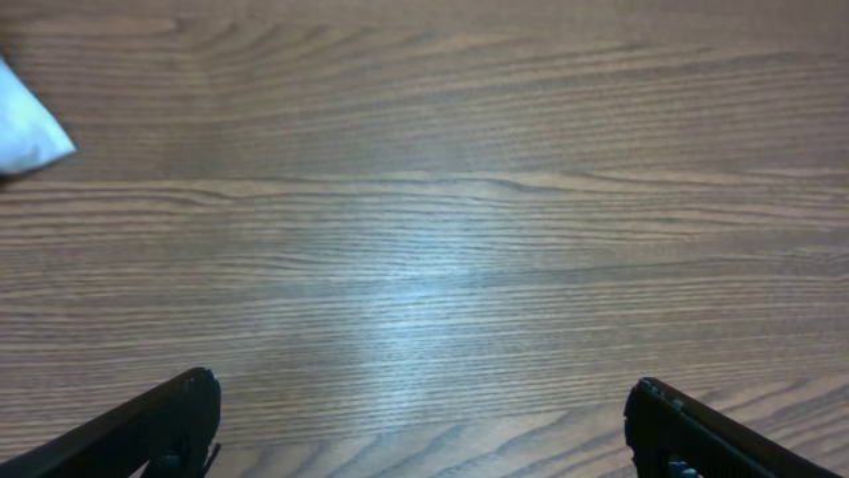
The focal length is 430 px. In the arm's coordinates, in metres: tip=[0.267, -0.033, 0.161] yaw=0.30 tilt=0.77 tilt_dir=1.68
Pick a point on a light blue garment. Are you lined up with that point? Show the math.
Light blue garment: pixel (36, 144)
Spot straight below the gripper: (373, 379)
Offset right in the picture ≈ -0.199 m
Offset up in the picture ≈ 0.129 m
Picture right, in the arm's axes = (cos(yaw), sin(yaw)) = (cos(0.30), sin(0.30)) = (0.955, 0.296)
Picture up, in the arm's axes = (-sin(yaw), cos(yaw)) = (-0.296, 0.955)
Move = offset right × picture right + offset up × picture up = -0.199 × (0.955, 0.296) + 0.129 × (-0.296, 0.955) = (-0.228, 0.064) m
Target = tip + move = (0.267, -0.033) + (-0.228, 0.064) = (0.039, 0.031) m
Length of the move = √((-0.228)² + 0.064²) = 0.237 m
Lined up (within 0.02 m)? 0.237 ≥ 0.02, so no
